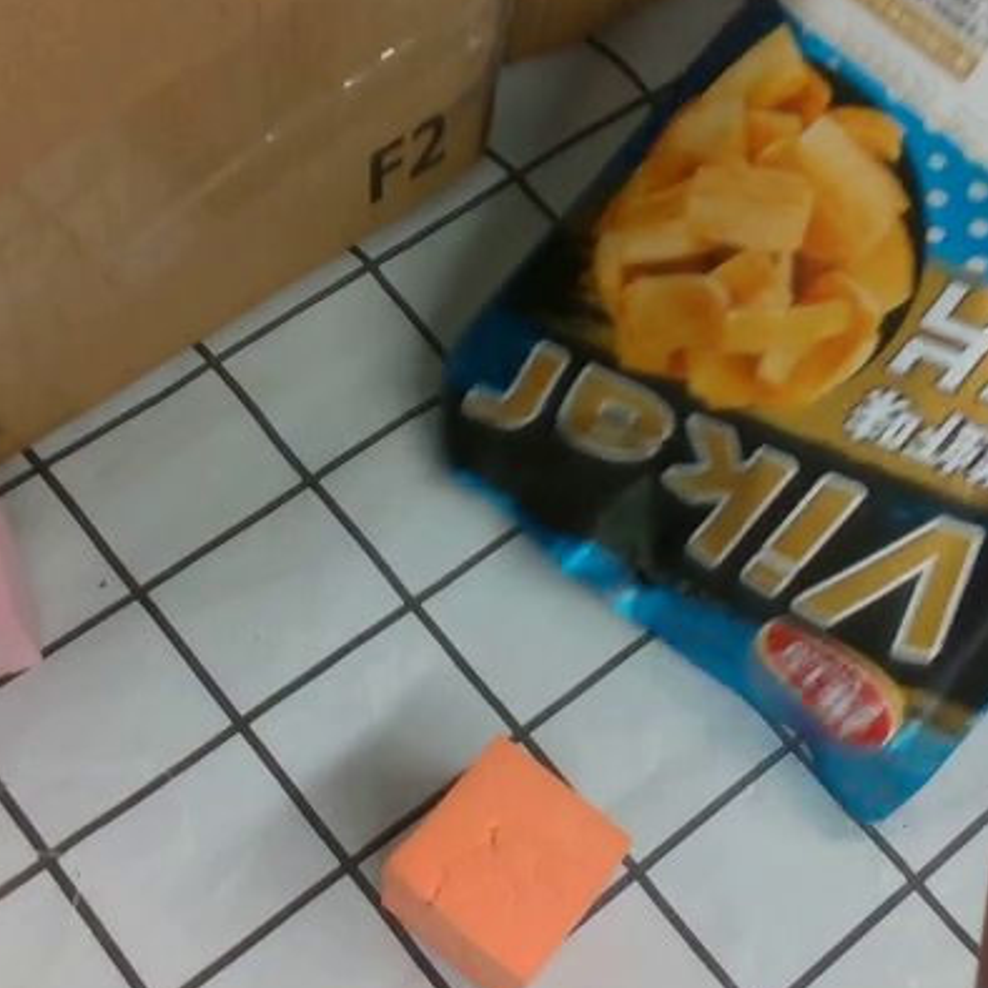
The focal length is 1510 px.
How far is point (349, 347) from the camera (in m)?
0.37
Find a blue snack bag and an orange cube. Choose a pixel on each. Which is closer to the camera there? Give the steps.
Blue snack bag: at (954, 254), depth ≈ 34.2 cm
Orange cube: at (497, 876), depth ≈ 28.8 cm
Depths: 28.8 < 34.2
Answer: orange cube
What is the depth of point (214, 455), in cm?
35.5
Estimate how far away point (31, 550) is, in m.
0.34
